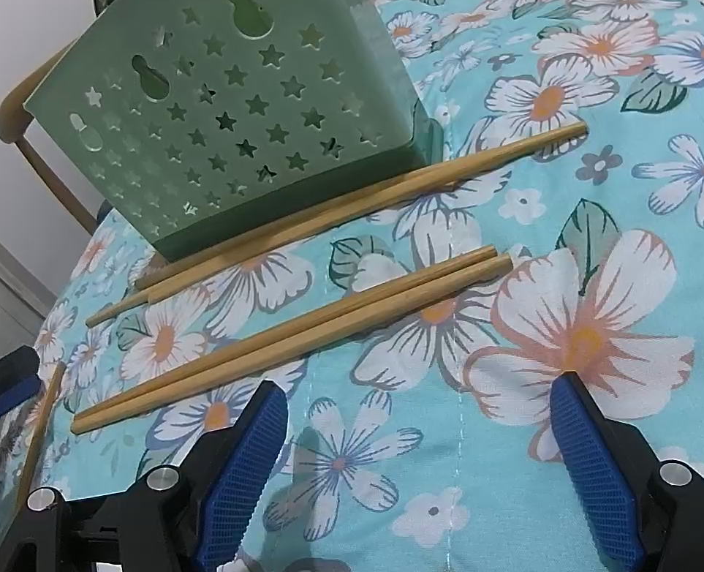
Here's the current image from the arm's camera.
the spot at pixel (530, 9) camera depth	24.8cm
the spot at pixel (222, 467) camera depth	8.6cm
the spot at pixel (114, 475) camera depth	17.0cm
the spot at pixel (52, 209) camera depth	131.7cm
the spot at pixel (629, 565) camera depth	5.6cm
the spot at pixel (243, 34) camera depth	15.2cm
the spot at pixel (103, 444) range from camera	19.0cm
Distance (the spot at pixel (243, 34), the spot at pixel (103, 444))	19.5cm
